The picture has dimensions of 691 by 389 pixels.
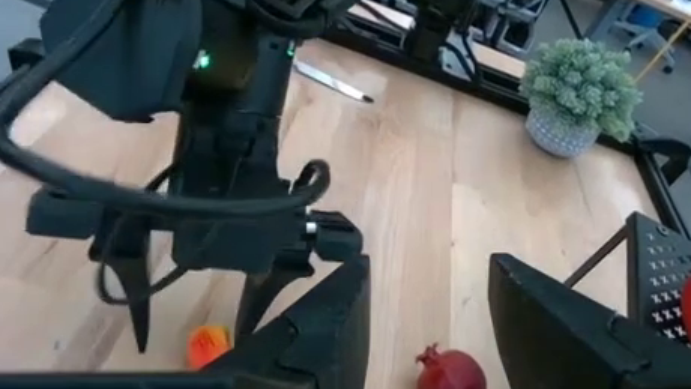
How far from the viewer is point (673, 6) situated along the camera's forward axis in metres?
1.904

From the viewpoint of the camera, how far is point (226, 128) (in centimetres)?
24.1

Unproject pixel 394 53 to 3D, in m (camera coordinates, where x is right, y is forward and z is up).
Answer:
(0.069, 0.674, 0.197)

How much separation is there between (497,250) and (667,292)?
7.60 inches

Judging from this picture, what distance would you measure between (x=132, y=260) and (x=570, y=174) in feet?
1.798

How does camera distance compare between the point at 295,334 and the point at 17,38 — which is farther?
the point at 17,38

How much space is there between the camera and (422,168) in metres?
0.541

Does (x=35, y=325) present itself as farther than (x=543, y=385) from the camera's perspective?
Yes

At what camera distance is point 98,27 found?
0.607ft

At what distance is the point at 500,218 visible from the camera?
523 mm

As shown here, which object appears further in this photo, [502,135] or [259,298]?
[502,135]

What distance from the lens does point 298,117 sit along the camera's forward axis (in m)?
0.540

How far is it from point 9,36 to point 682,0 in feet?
8.806

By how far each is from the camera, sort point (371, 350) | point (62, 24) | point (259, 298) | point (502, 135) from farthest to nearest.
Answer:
point (502, 135) → point (371, 350) → point (259, 298) → point (62, 24)

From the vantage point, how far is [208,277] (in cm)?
37.6

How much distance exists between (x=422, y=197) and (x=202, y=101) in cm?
31.8

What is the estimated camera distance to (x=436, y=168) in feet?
1.801

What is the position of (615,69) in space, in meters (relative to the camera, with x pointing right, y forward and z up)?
(0.328, 0.563, 0.152)

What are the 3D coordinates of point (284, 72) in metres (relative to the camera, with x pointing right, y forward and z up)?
(-0.032, 0.264, 0.066)

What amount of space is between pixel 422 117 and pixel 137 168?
342 millimetres

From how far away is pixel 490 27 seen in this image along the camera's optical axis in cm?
222.5

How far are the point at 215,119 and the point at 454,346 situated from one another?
270 millimetres

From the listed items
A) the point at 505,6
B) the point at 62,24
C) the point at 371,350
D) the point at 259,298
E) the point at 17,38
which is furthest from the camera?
the point at 505,6
